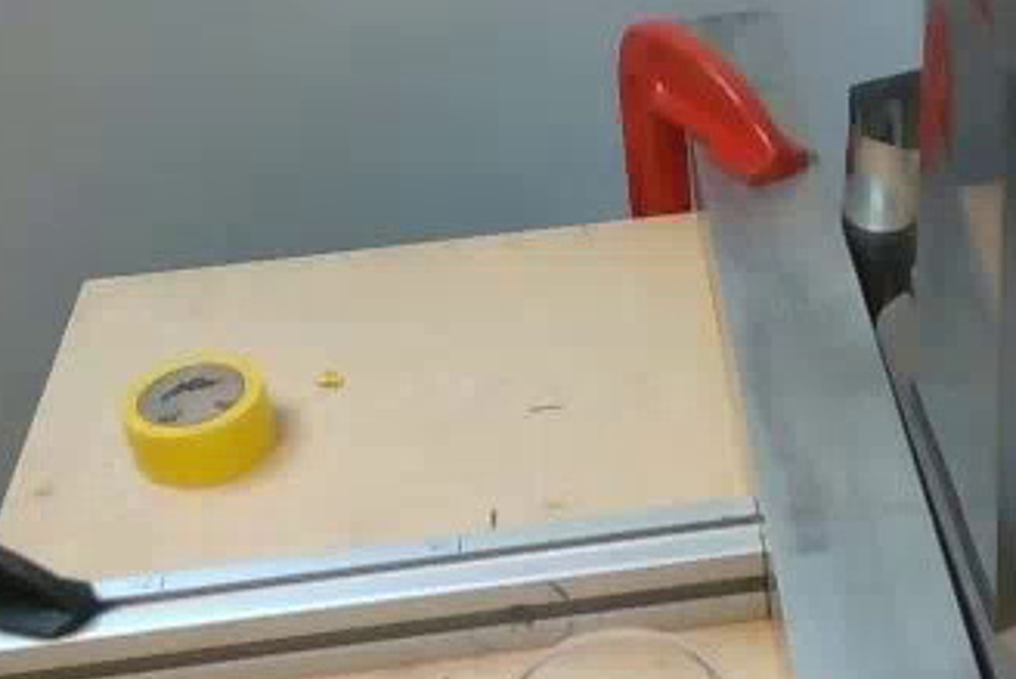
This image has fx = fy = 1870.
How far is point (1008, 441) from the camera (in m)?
0.494
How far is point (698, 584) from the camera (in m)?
0.609
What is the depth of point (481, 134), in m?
0.912
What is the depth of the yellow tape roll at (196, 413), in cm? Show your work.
True span: about 5.4 cm
Edge pixels: (130, 444), (268, 398)
Span in the image = sqrt((268 - 130)^2 + (444 - 398)^2) = 145 px
Distance = focal length * true span / span in the image = 1870 * 5.4 / 145 = 69.6 cm
